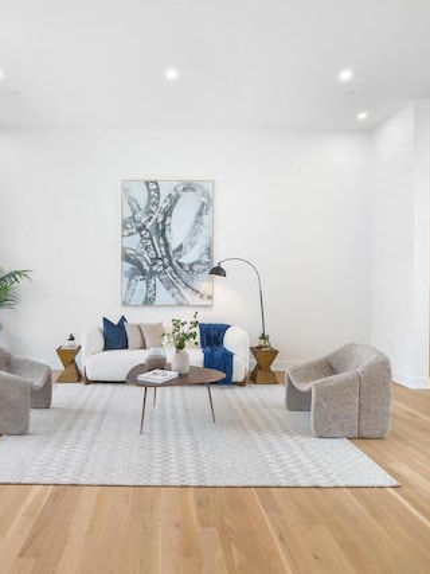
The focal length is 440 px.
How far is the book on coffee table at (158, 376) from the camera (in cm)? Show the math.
Endpoints: (137, 376), (178, 376)
True size ≈ 35.9 cm
Apparent size = 178 - 137 = 41 px
Depth = focal length · true size / apparent size = 440 · 35.9 / 41 = 385.3 cm
